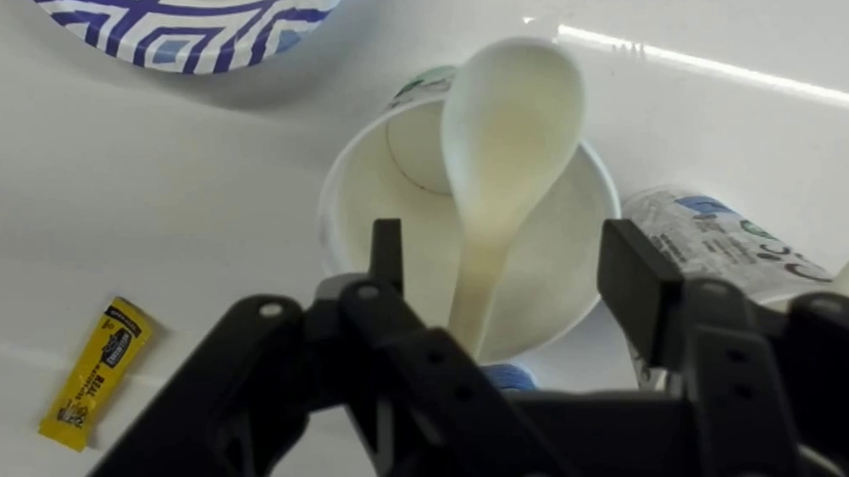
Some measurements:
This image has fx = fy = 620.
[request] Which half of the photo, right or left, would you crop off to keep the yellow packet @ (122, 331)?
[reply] right
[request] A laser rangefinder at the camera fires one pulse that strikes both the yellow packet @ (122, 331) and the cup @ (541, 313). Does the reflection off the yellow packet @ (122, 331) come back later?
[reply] yes
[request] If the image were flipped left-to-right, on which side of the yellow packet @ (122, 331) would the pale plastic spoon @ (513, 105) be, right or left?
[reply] left
